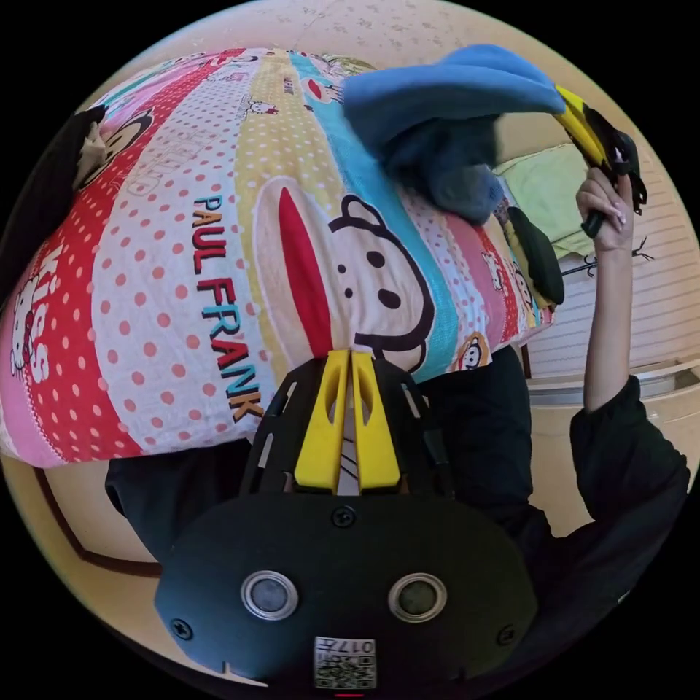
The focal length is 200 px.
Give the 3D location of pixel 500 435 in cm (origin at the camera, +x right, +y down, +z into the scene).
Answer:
(25.6, 13.6, 28.9)

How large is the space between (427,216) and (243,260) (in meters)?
0.26

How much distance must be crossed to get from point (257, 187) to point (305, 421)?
0.17 metres

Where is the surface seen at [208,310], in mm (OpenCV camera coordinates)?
(-82, -27, 98)

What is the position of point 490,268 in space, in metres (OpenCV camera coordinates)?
(0.245, -0.158, 0.300)

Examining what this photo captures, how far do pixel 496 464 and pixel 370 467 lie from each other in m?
0.34

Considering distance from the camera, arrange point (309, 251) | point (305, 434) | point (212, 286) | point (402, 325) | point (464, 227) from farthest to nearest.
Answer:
point (464, 227) > point (402, 325) > point (309, 251) > point (212, 286) > point (305, 434)

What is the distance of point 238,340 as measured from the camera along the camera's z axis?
10.9cm

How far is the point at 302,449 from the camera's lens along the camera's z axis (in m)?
0.07

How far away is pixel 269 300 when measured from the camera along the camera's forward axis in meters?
0.12

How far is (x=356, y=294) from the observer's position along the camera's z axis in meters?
0.15

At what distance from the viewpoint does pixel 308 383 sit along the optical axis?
9.9cm

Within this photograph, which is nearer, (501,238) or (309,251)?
(309,251)

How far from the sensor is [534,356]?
5.436ft

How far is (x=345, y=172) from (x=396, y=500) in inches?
10.94

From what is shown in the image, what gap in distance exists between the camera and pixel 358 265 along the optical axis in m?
0.15

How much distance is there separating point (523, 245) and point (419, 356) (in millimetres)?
665

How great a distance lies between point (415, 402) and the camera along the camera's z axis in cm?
8.9

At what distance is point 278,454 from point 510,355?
480 millimetres

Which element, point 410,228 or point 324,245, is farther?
point 410,228

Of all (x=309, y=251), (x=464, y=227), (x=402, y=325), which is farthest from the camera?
(x=464, y=227)

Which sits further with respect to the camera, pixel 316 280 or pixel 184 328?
pixel 316 280

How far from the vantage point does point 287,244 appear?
0.13 m
